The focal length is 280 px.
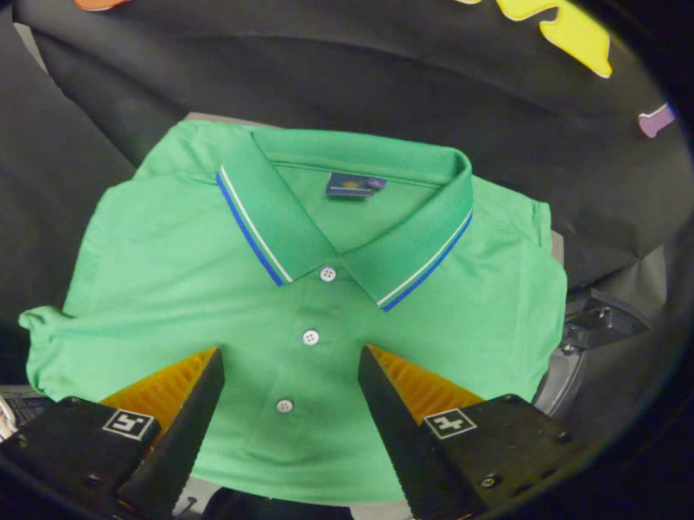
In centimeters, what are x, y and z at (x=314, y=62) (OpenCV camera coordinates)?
(-4.1, -44.1, 40.8)

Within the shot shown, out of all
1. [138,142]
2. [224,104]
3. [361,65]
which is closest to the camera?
[361,65]

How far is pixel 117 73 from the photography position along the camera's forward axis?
363mm

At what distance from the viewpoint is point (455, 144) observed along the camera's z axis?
614mm

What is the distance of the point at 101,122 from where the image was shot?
52.8 centimetres

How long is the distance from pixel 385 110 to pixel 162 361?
647 millimetres

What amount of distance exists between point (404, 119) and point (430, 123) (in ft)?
0.21

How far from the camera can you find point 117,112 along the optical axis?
0.54m

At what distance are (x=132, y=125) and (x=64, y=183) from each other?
333mm

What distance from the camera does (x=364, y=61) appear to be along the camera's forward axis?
391mm

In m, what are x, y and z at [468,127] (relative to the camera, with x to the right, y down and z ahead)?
(0.301, -0.339, 0.530)

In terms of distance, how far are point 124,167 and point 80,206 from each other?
0.786ft

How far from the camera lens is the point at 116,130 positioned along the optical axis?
611 mm

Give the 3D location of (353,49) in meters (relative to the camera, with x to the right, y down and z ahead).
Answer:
(0.039, -0.431, 0.361)

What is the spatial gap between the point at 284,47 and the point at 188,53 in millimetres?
227

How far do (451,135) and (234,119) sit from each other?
1.907ft

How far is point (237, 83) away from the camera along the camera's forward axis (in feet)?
1.57

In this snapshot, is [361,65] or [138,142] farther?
[138,142]

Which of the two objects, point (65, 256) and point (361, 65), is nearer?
point (361, 65)

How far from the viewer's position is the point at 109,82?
0.39m

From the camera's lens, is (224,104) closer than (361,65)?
No

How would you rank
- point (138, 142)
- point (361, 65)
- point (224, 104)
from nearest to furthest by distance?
1. point (361, 65)
2. point (224, 104)
3. point (138, 142)

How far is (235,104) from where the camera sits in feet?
1.85
